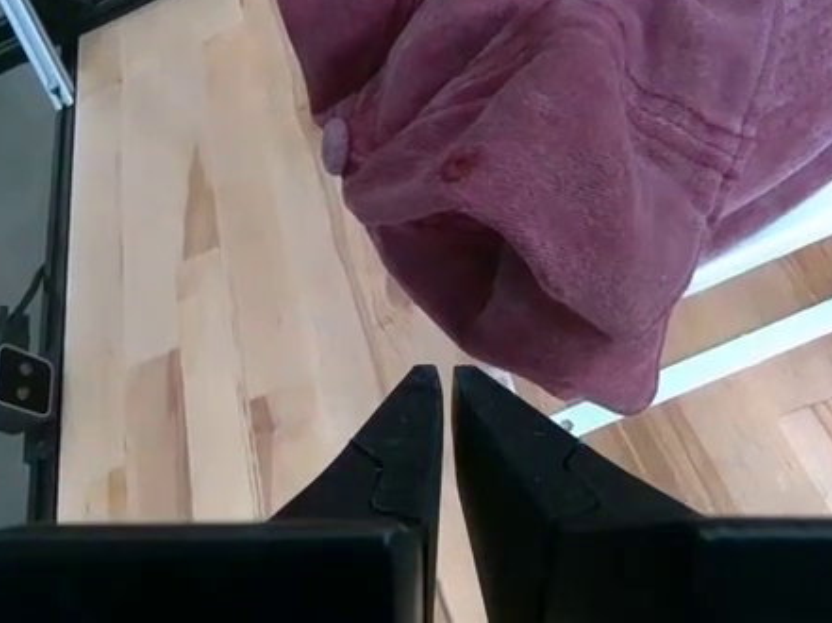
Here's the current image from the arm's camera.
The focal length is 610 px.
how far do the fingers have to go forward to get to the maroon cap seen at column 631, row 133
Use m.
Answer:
0.045
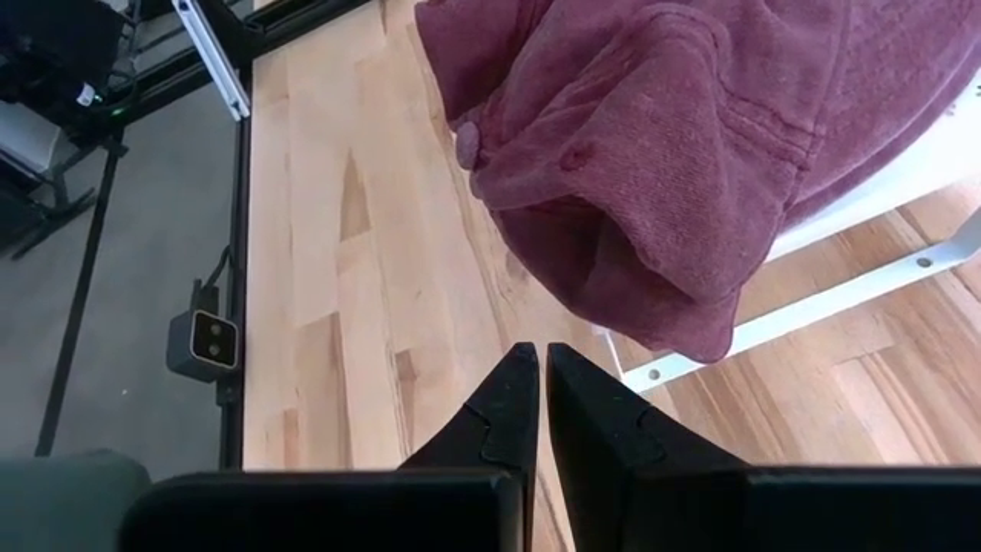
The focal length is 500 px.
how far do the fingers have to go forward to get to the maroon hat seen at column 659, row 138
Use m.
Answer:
0.025
